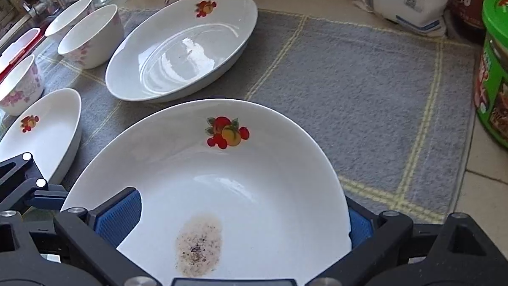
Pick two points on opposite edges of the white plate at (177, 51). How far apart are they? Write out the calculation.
Actual span ≈ 17.5 cm
Edge pixels: (110, 91), (255, 4)
Span in the image = √((255 − 110)² + (91 − 4)²) = 169 px
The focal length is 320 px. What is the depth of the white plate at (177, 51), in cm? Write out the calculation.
Distance from the camera = focal length × actual span ÷ span in the image = 320 × 17.5 ÷ 169 = 33.1 cm
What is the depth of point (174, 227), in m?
0.163
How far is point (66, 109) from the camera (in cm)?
34.6
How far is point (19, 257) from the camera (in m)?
0.057
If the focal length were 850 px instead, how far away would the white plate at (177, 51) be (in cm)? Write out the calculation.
Distance from the camera = focal length × actual span ÷ span in the image = 850 × 17.5 ÷ 169 = 88.0 cm
